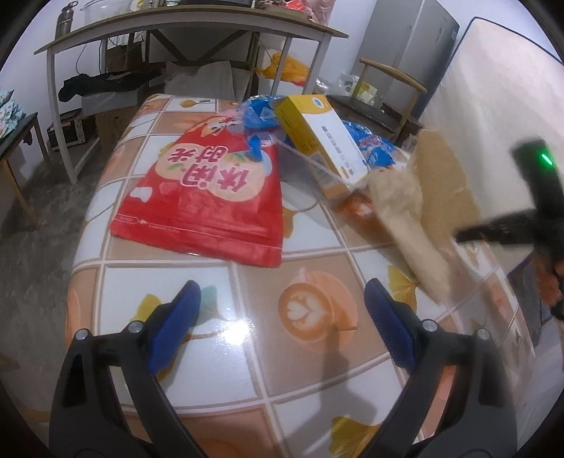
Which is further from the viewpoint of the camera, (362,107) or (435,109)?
(435,109)

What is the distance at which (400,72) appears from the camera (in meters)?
0.91

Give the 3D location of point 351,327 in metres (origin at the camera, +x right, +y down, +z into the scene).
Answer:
(0.048, 0.073, 0.137)

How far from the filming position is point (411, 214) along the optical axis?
0.19 m

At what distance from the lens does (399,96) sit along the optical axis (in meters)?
1.42

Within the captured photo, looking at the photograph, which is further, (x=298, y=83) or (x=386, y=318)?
(x=298, y=83)

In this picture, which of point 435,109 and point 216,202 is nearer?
point 216,202

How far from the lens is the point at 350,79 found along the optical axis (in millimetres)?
1676

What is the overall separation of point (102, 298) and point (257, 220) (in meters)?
0.13

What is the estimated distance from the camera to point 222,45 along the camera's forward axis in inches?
43.15

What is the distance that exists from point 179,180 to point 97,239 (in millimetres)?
85

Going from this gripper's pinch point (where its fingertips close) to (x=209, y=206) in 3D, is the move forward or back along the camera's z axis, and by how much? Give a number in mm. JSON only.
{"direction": "forward", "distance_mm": 24}

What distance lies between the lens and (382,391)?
0.341 feet

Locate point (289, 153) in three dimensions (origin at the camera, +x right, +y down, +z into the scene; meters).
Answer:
(0.007, -0.068, 0.200)

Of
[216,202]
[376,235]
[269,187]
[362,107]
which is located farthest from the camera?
[362,107]

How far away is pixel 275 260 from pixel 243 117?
0.15 metres

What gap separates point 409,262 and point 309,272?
4.15 inches

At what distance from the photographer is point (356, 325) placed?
0.14m

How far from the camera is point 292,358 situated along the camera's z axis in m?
0.11

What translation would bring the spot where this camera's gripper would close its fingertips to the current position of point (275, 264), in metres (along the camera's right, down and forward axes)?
(-0.005, -0.006, 0.026)

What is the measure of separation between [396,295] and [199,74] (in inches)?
49.88

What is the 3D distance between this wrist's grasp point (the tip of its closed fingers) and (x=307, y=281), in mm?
32

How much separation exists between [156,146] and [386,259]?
0.941 ft

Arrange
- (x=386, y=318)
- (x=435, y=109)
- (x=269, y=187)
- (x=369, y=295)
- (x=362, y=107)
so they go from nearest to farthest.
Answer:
1. (x=386, y=318)
2. (x=369, y=295)
3. (x=269, y=187)
4. (x=362, y=107)
5. (x=435, y=109)

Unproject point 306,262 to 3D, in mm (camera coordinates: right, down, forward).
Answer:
(18, 30, 167)

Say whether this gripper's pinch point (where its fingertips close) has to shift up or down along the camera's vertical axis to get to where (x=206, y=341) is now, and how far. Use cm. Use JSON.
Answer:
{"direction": "down", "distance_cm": 3.3}

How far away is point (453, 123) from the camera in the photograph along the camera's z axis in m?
1.18
